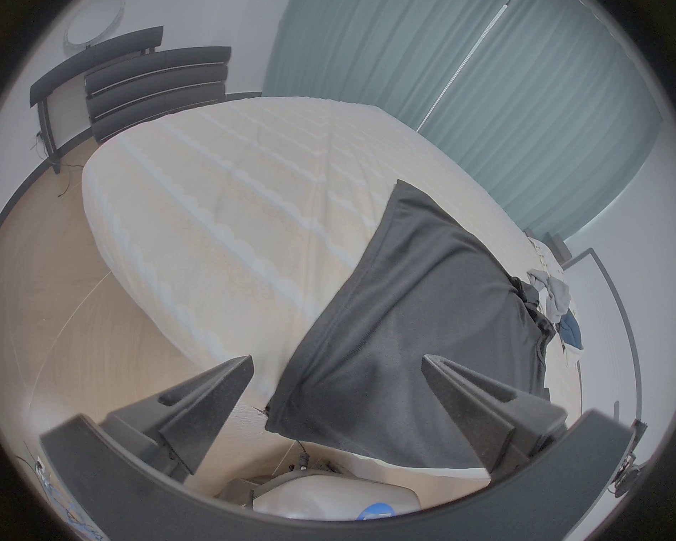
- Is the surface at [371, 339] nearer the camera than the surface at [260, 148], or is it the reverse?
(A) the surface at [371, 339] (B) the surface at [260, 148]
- A
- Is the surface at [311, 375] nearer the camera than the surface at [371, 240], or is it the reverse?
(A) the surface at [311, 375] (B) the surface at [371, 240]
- A
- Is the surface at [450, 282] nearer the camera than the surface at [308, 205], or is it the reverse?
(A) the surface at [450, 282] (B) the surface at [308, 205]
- B
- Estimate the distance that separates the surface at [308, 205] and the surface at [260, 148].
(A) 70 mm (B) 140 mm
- B
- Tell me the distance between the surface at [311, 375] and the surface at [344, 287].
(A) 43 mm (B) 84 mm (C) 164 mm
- B
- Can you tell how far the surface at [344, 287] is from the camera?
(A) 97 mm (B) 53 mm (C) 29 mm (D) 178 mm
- D
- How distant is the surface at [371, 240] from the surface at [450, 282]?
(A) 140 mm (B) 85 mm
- A
